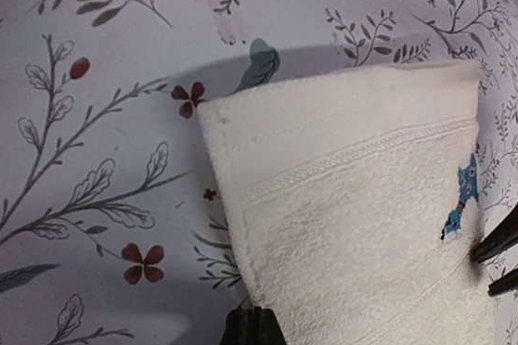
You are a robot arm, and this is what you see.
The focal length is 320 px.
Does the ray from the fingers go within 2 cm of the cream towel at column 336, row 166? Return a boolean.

false

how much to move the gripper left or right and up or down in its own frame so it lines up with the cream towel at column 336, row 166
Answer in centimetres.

The in-plane displacement from the gripper axis to the cream towel at column 336, row 166 amounts to 2.8 cm to the right and 4.0 cm up.

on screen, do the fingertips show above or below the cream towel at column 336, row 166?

The fingertips appear below the cream towel at column 336, row 166 in the shot.

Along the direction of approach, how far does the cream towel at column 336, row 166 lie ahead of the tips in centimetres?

The along-axis distance from the fingertips to the cream towel at column 336, row 166 works out to 3.3 cm.

